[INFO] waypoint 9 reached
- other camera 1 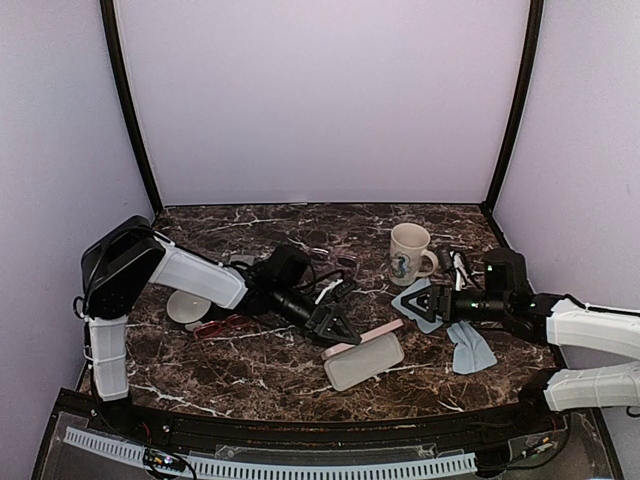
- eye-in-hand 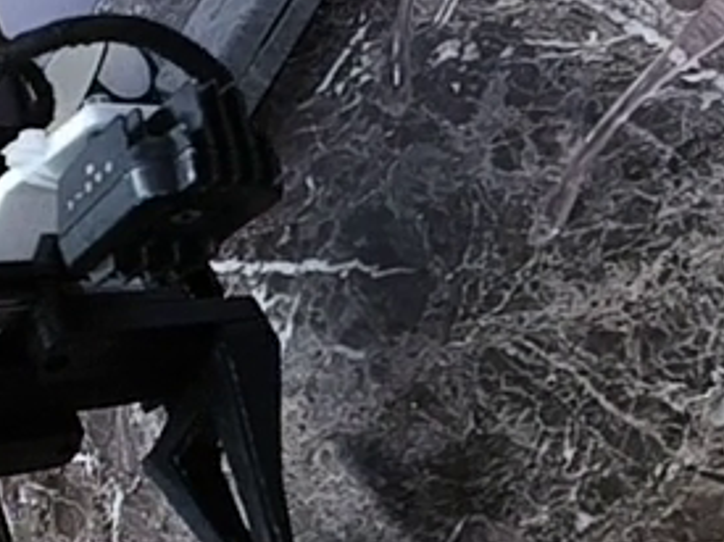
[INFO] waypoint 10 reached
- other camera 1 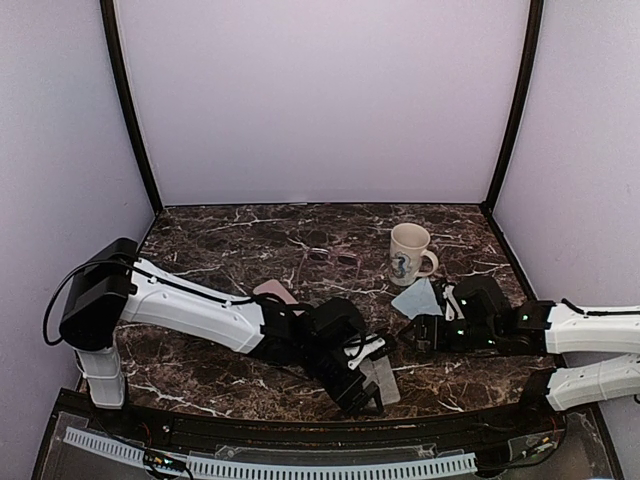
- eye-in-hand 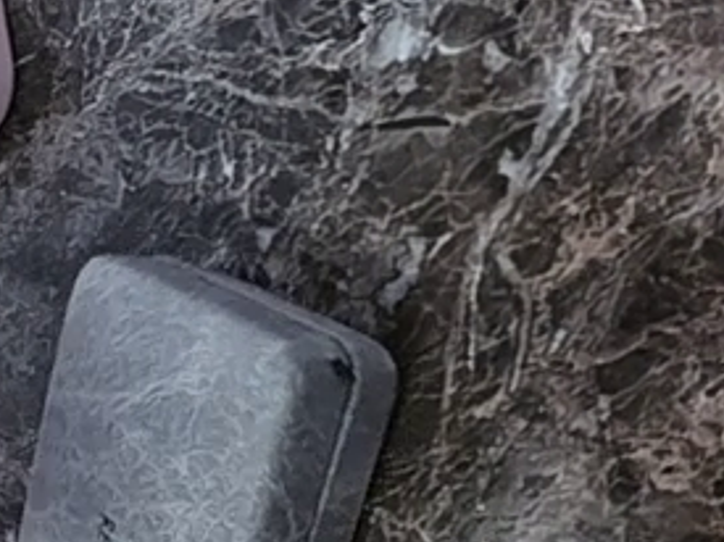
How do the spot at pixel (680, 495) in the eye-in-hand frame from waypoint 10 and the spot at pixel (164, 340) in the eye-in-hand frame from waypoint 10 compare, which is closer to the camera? spot at pixel (680, 495) in the eye-in-hand frame from waypoint 10
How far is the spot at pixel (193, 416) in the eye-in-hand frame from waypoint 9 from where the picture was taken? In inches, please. 10.3
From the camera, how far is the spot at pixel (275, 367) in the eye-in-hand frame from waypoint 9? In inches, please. 10.0
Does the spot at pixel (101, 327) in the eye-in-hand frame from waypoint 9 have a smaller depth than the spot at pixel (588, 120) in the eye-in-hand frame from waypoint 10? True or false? false
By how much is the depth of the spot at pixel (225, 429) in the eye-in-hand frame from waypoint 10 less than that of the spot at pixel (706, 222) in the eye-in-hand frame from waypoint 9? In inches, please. 3.5
